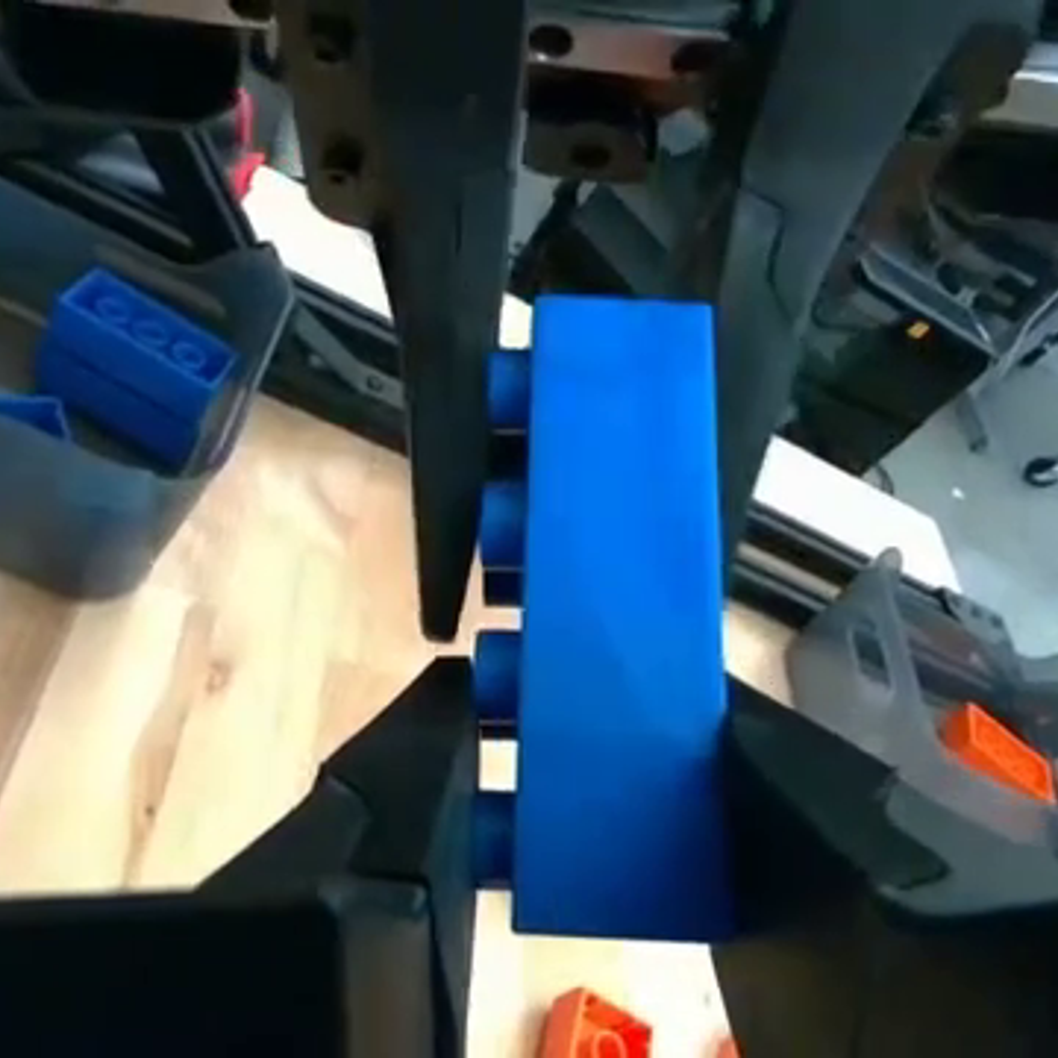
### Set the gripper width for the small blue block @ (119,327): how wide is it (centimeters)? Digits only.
3.4

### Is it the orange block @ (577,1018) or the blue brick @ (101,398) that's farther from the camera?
blue brick

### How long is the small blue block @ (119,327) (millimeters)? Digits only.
66

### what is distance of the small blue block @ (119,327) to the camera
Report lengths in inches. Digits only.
14.1

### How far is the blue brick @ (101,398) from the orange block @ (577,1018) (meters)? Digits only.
0.287

